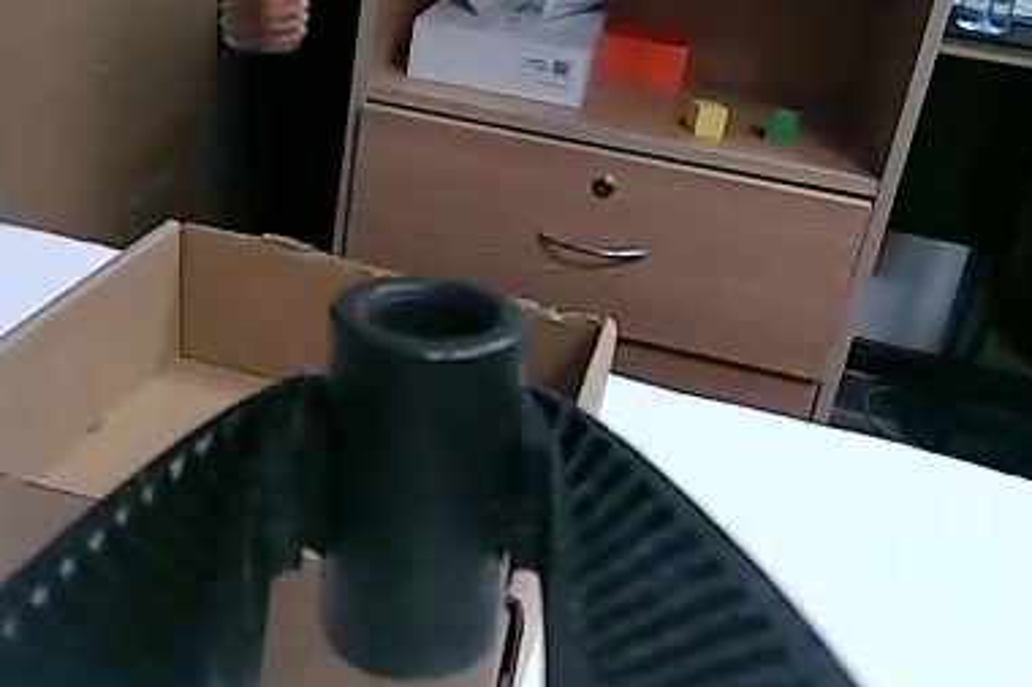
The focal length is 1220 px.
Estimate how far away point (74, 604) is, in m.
0.10
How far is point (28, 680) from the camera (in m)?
0.09
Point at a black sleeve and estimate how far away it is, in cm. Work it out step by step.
Position in the image: (422, 520)
Endpoints: (419, 681), (430, 281)
Size in pixels = √((430 − 419)² + (681 − 281)²) = 400 px
Physical size ≈ 4.3 cm
Depth = focal length × physical size ÷ size in pixels = 1220 × 4.3 ÷ 400 = 13.1 cm
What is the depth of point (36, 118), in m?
1.25
